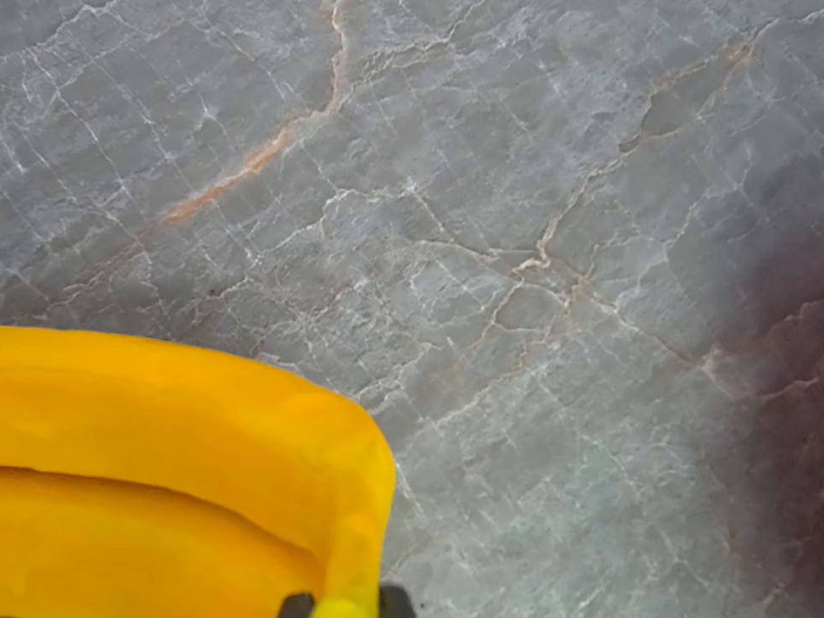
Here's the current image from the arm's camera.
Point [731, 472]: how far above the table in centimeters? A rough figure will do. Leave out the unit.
0
